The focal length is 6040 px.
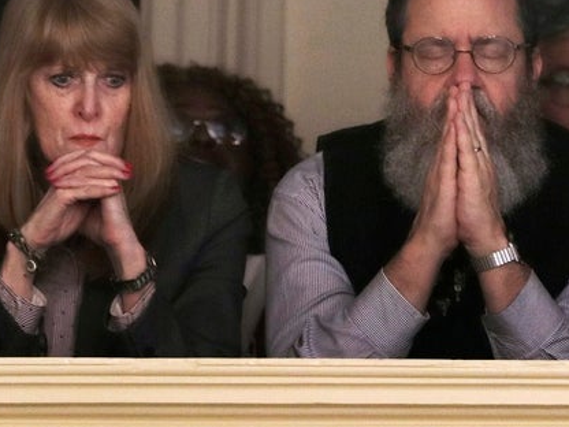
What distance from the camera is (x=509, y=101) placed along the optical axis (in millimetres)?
10862

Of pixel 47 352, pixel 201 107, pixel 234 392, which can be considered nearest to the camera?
pixel 234 392

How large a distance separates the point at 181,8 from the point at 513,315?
14.8ft

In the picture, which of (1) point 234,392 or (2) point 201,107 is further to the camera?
(2) point 201,107

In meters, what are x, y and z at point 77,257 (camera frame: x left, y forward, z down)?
(0.37, 10.66, 0.08)

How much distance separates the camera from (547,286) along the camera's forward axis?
10723mm

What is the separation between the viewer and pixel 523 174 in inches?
426

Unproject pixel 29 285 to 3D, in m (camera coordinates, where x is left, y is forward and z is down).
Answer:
(0.44, 10.38, 0.12)

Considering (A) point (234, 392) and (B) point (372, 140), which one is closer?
(A) point (234, 392)

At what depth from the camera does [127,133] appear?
10822 millimetres

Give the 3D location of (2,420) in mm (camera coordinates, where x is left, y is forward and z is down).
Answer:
(418, 8951, 307)

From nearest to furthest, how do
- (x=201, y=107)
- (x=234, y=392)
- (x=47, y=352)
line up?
(x=234, y=392), (x=47, y=352), (x=201, y=107)

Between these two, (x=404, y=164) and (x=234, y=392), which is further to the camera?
(x=404, y=164)

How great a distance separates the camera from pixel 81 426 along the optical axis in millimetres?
8950

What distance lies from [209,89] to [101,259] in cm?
207

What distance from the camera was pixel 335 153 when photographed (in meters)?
11.1

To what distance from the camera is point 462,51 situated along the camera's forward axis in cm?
1089

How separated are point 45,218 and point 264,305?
1.60 m

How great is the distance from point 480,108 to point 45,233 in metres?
0.89

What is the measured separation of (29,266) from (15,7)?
80cm

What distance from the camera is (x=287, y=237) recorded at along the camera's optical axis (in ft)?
35.4

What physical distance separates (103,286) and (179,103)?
1.98 m

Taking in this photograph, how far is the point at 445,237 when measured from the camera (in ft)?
34.0
